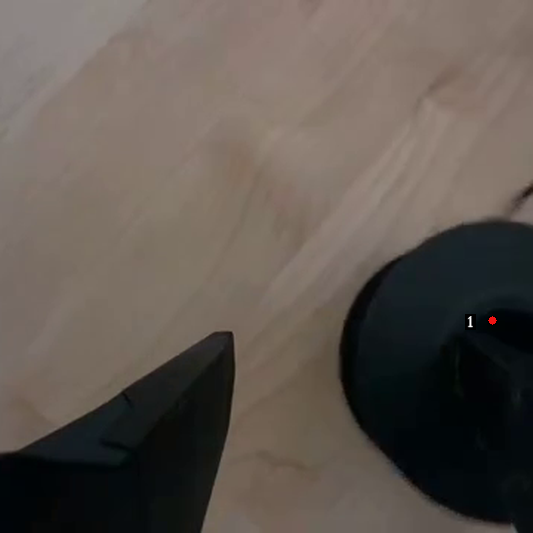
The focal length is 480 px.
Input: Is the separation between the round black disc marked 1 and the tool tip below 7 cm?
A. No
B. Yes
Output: B
